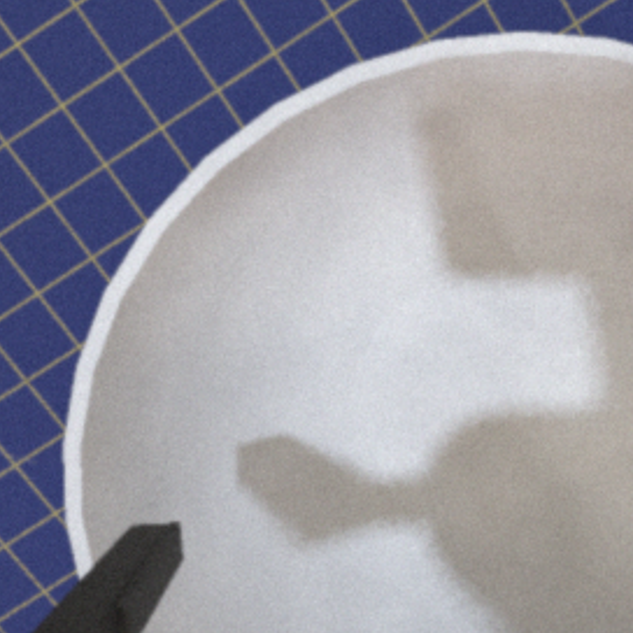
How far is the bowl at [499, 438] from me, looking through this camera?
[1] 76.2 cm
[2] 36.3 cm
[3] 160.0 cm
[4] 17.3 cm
4

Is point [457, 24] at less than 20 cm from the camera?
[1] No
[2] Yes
2

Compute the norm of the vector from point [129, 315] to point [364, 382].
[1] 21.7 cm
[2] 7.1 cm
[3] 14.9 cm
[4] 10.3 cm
2

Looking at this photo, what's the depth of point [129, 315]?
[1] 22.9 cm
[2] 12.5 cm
2

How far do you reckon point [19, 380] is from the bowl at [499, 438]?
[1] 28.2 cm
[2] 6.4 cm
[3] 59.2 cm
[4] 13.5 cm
4

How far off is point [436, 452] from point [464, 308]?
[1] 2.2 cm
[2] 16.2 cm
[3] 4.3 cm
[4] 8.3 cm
3

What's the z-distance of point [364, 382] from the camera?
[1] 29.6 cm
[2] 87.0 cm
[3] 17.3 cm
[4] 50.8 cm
3

